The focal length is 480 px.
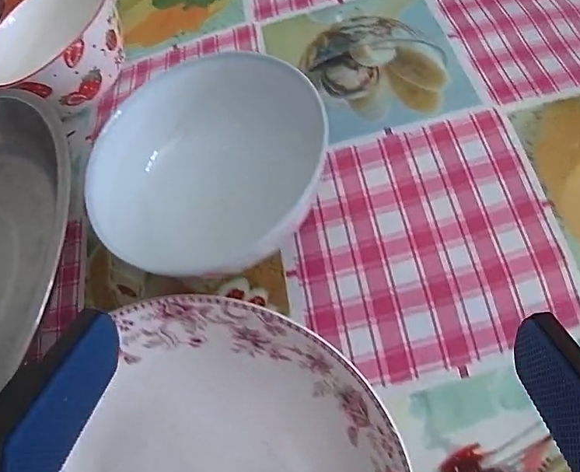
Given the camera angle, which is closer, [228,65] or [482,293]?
[482,293]

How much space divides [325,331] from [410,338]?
0.037 metres

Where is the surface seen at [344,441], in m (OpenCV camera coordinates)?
(0.020, 0.083, 0.178)

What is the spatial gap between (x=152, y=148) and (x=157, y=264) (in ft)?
0.253

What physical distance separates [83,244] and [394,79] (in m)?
0.205

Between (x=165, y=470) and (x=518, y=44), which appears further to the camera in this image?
(x=518, y=44)

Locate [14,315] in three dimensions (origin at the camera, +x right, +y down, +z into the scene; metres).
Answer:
(-0.142, 0.045, 0.216)

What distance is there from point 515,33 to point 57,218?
278 mm

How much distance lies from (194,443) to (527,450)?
14.0 cm

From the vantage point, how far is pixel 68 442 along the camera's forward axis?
8.3 centimetres

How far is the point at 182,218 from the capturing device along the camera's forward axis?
0.221 meters

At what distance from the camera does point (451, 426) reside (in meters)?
0.179

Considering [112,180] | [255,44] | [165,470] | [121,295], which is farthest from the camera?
[255,44]

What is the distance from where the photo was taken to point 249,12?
31.4 cm

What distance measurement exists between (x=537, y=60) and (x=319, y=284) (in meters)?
0.185

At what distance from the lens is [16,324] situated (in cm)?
21.3

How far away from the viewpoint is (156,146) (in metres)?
0.235

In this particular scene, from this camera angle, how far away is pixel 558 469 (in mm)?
158

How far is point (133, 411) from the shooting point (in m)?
0.205

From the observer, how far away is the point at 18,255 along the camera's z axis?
0.233m

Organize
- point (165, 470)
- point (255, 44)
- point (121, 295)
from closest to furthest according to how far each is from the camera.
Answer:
point (165, 470) < point (121, 295) < point (255, 44)

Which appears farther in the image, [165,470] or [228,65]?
[228,65]

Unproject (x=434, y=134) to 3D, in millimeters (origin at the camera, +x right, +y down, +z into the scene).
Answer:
(76, -52, 238)
